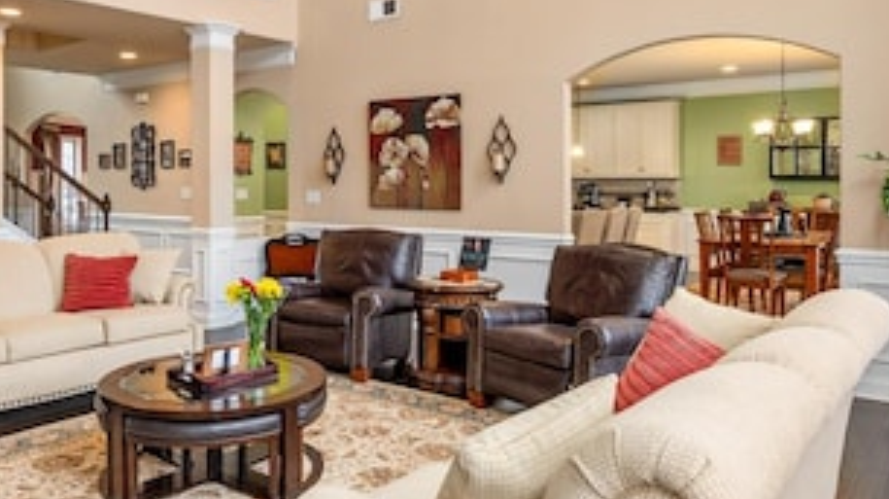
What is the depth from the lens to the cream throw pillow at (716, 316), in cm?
272.0
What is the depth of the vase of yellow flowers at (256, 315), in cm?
348.8
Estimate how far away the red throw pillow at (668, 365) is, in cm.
216.0
